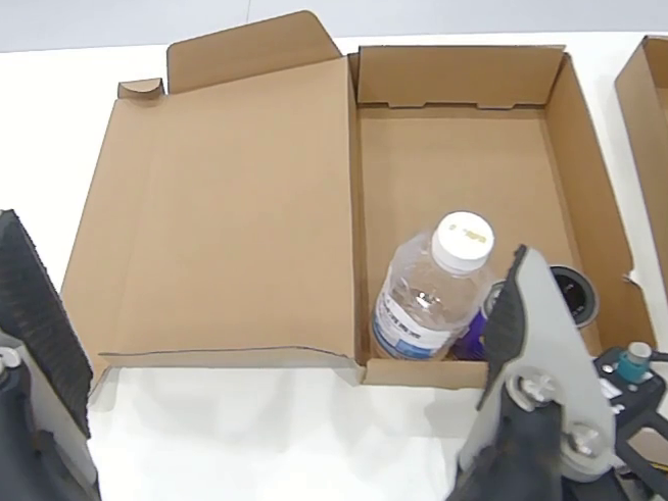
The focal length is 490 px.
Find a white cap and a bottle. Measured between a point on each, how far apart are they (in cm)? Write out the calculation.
White cap: pixel (461, 240), depth ≈ 26.3 cm
Bottle: pixel (438, 278), depth ≈ 28.6 cm
Gap across the image ≈ 2.3 cm
Depth gap = 28.6 − 26.3 = 2.3 cm
Total distance = √(gap across the image² + depth gap²) = √(2.3² + 2.3²) = 3.3 cm
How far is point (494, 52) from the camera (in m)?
0.48
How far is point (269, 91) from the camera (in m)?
0.51
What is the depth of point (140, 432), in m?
0.40
